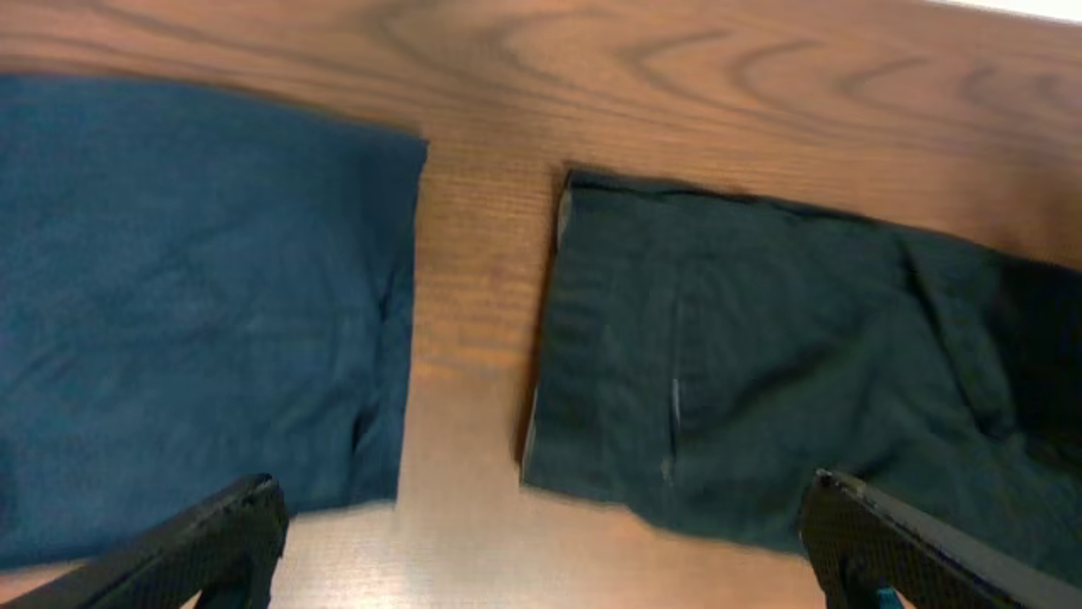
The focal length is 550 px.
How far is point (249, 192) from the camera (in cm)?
30.2
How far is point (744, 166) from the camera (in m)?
0.436
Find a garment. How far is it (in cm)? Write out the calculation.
Location: (783, 339)
Edge pixels: (796, 550), (848, 214)
Apparent size = sqrt((848 - 796)**2 + (550 - 214)**2) = 340 px
Actual size ~ 25.1 cm
Depth = focal length * actual size / apparent size = 550 * 25.1 / 340 = 40.6 cm
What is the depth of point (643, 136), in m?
0.420
